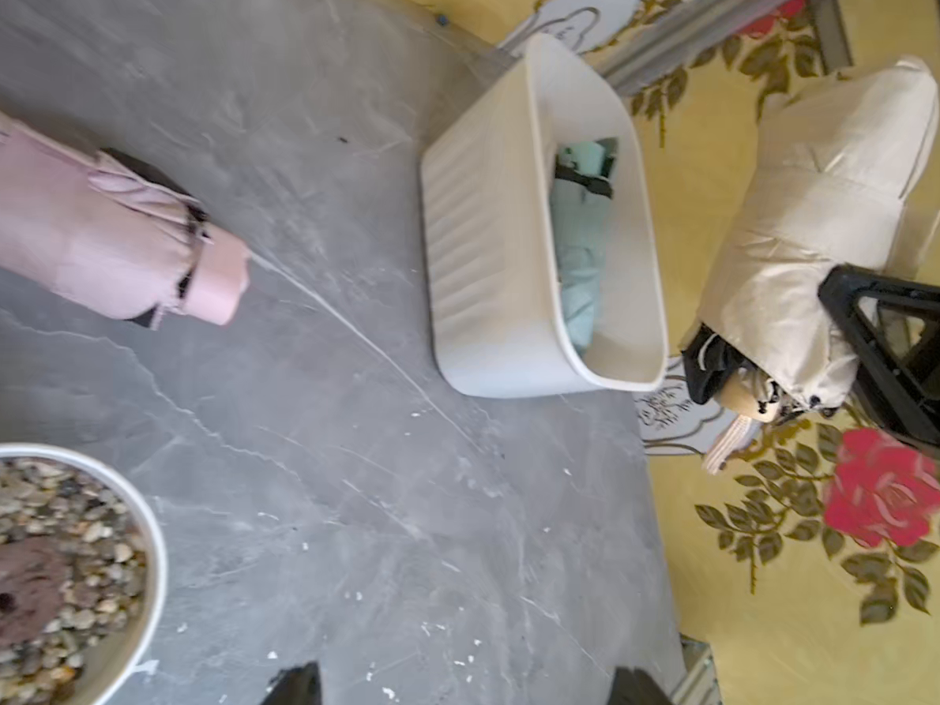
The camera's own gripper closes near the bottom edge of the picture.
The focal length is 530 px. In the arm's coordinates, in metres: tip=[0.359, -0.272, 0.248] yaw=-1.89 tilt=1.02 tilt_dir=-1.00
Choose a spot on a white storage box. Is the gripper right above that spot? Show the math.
White storage box: pixel (504, 351)
Where the gripper would land: (108, 600)
Offset right in the image ≈ 0.199 m
Offset up in the image ≈ 0.147 m
Image right, in the arm's axes = (cos(yaw), sin(yaw)) = (cos(-1.89), sin(-1.89)) = (-0.314, -0.949)
Image up, in the arm's axes = (-sin(yaw), cos(yaw)) = (0.949, -0.314)
Move = offset right × image right + offset up × image up = 0.199 × (-0.314, -0.949) + 0.147 × (0.949, -0.314) = (0.077, -0.235) m
Target = tip + move = (0.359, -0.272) + (0.077, -0.235) = (0.436, -0.507) m
Length of the move = √(0.077² + (-0.235)²) = 0.247 m
Lined up (within 0.02 m)? 0.247 ≥ 0.02, so no
